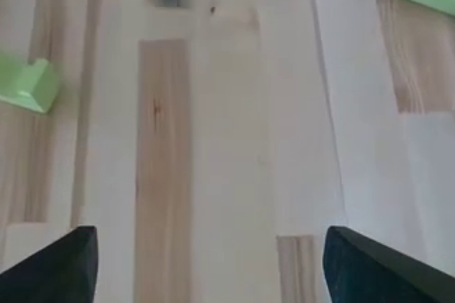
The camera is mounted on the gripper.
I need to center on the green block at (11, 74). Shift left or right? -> left
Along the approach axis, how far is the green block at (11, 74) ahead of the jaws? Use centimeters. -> roughly 23.6 centimeters
